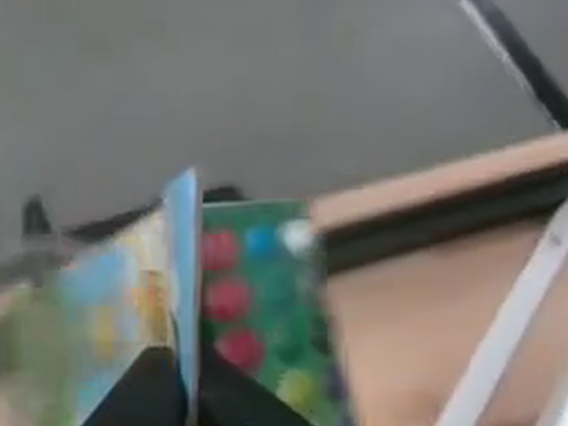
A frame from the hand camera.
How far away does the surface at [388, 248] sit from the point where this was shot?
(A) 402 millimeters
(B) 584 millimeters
A
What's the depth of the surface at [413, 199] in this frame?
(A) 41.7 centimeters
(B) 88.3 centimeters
A
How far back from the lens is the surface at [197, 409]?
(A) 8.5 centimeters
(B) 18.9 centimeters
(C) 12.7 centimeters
A
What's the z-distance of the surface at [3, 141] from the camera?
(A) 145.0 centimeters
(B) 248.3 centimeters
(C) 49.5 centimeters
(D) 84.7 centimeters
A
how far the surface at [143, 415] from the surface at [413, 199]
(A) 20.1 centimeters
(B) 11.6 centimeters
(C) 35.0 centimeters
C
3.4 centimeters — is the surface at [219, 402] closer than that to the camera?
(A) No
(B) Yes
A
